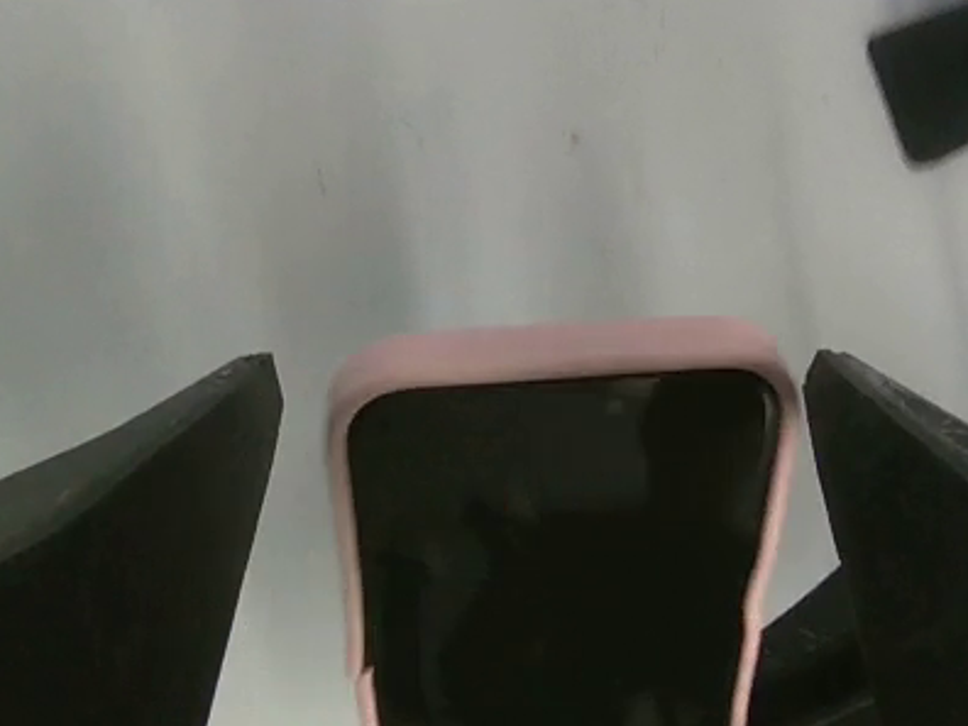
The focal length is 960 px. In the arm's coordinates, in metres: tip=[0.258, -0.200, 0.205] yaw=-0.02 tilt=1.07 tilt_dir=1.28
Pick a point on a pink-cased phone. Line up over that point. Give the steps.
Pink-cased phone: pixel (653, 345)
Spot straight below the gripper: (539, 358)
Offset right in the image ≈ 0.017 m
Offset up in the image ≈ 0.002 m
Image right, in the arm's axes = (cos(yaw), sin(yaw)) = (cos(-0.02), sin(-0.02)) = (1.000, -0.020)
Image up, in the arm's axes = (-sin(yaw), cos(yaw)) = (0.020, 1.000)
Move = offset right × image right + offset up × image up = 0.017 × (1.000, -0.020) + 0.002 × (0.020, 1.000) = (0.017, 0.002) m
Goal = tip + move = (0.258, -0.200) + (0.017, 0.002) = (0.275, -0.198) m
Distance to move = √(0.017² + 0.002²) = 0.017 m
Lined up to begin with (within 0.02 m)? 0.017 < 0.02, so yes
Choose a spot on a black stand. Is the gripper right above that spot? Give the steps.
Black stand: pixel (964, 72)
Spot straight below the gripper: (539, 358)
Offset right in the image ≈ 0.332 m
Offset up in the image ≈ 0.145 m
Image right, in the arm's axes = (cos(yaw), sin(yaw)) = (cos(-0.02), sin(-0.02)) = (1.000, -0.020)
Image up, in the arm's axes = (-sin(yaw), cos(yaw)) = (0.020, 1.000)
Move = offset right × image right + offset up × image up = 0.332 × (1.000, -0.020) + 0.145 × (0.020, 1.000) = (0.335, 0.138) m
Goal = tip + move = (0.258, -0.200) + (0.335, 0.138) = (0.593, -0.062) m
Distance to move = √(0.335² + 0.138²) = 0.362 m
Lined up (within 0.02 m)? 0.362 ≥ 0.02, so no
